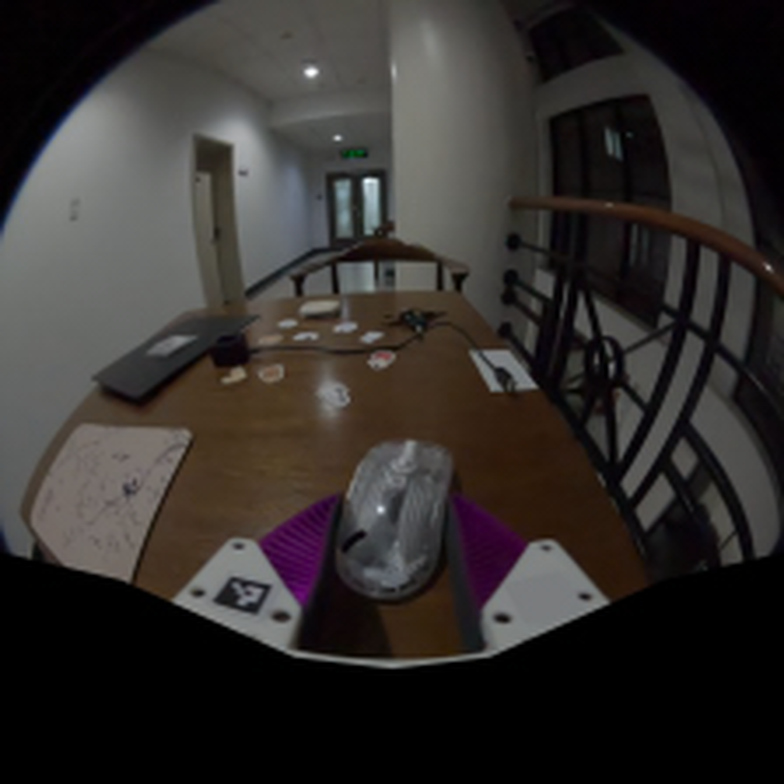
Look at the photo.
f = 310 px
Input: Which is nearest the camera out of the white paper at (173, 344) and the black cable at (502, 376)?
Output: black cable
